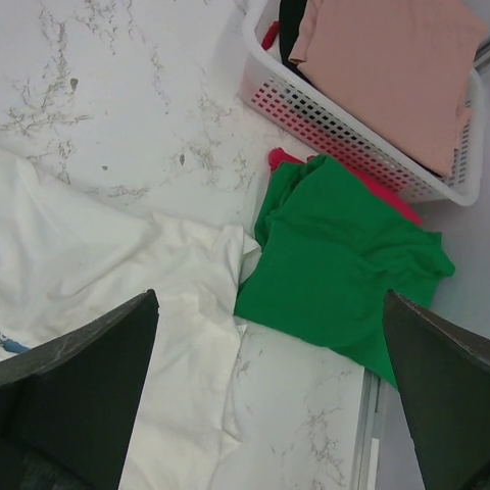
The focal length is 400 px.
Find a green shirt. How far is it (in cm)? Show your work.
Location: (342, 261)
Opposite edges: (309, 342), (375, 195)
Size in pixels = sqrt((375 - 309)^2 + (342 - 195)^2) = 161 px
Actual size: about 18.0 cm
Depth = focal length * actual size / size in pixels = 400 * 18.0 / 161 = 44.7 cm
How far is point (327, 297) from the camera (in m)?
0.41
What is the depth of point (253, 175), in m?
0.47
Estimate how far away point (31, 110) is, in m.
0.37
